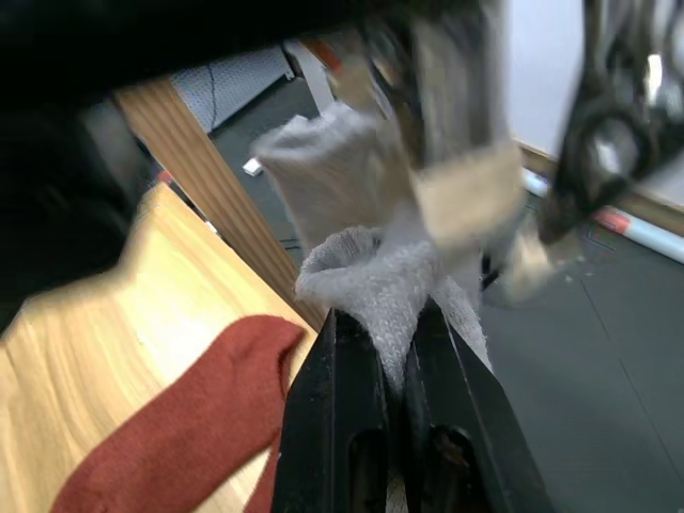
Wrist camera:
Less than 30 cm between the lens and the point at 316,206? Yes.
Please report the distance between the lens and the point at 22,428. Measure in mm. Roughly 325 mm from the viewpoint.
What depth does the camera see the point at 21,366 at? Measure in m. About 0.366 m from the camera.
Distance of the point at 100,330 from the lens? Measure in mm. The camera is 364 mm from the point at 100,330.
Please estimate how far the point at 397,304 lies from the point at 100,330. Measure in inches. Best guess: 14.8 in.
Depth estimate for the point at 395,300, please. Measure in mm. It's roughly 69 mm from the lens.
